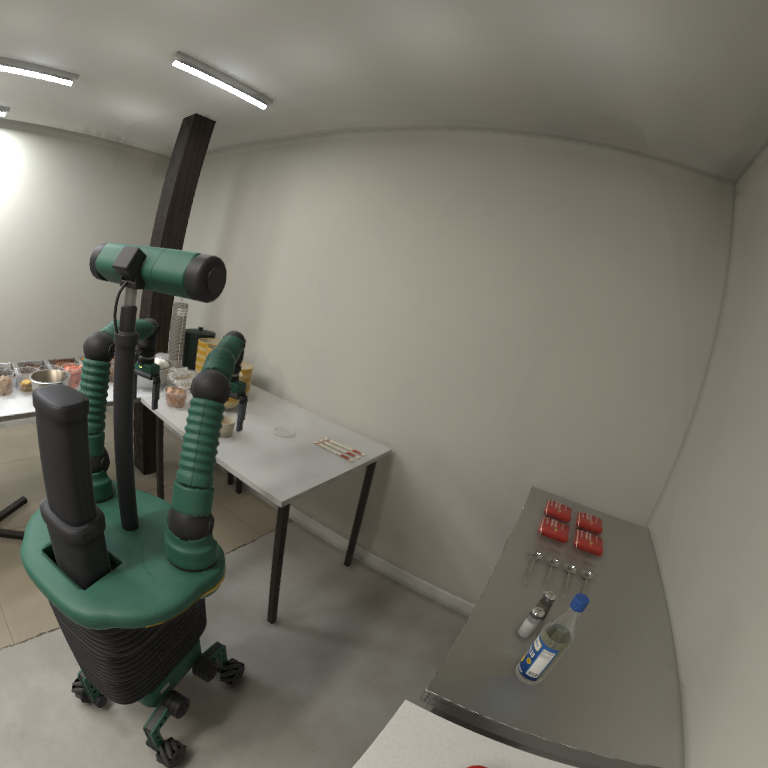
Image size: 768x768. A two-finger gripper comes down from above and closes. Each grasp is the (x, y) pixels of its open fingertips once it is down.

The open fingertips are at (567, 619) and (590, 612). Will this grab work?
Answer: Yes

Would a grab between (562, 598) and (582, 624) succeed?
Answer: Yes

